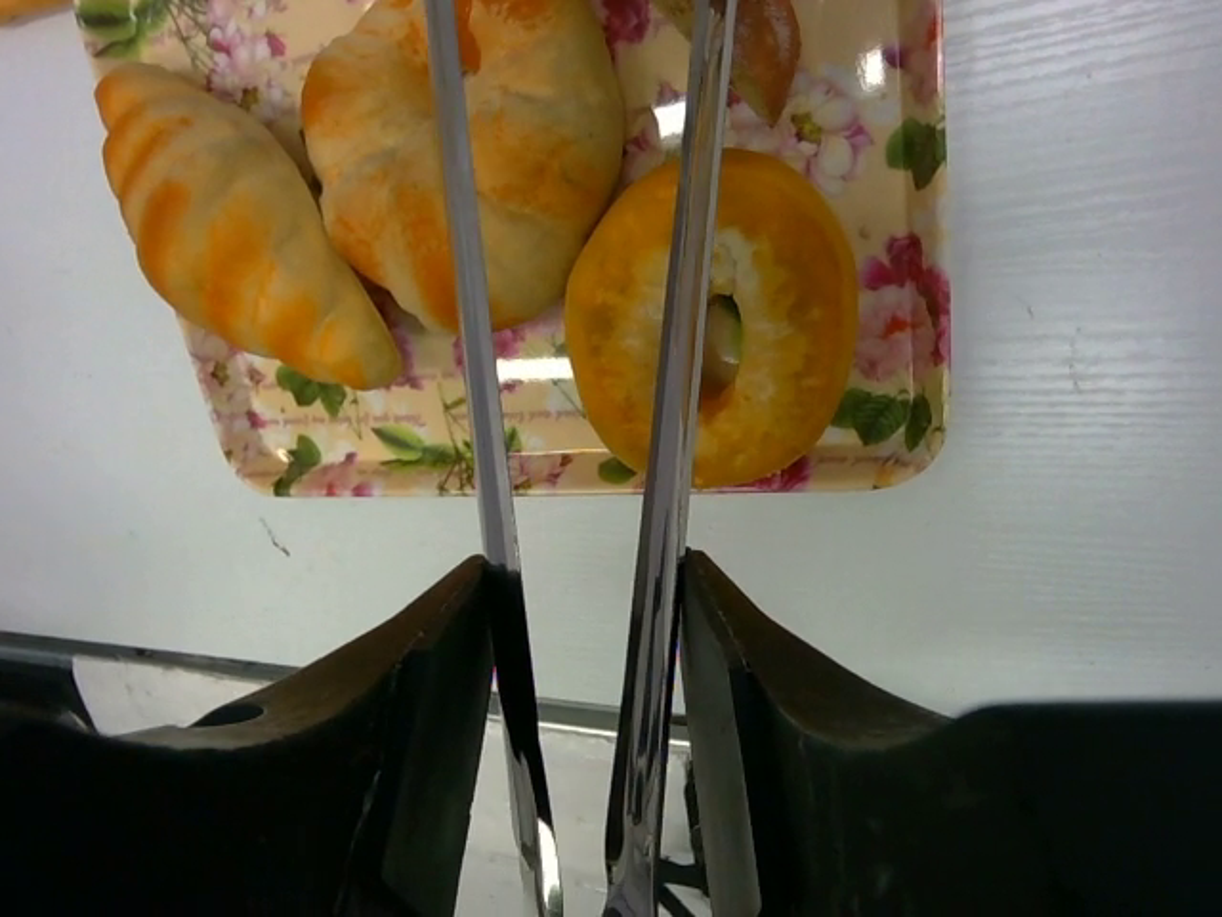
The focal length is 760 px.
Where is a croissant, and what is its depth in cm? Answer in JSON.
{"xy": [230, 220], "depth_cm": 22.8}
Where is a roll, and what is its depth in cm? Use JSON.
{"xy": [552, 153], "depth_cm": 20.4}
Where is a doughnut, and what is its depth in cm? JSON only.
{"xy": [783, 306], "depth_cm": 20.1}
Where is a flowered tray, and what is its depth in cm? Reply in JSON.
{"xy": [888, 383], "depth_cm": 23.3}
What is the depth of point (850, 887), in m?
0.046
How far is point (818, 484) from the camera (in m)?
0.240
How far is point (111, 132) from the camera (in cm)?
25.0
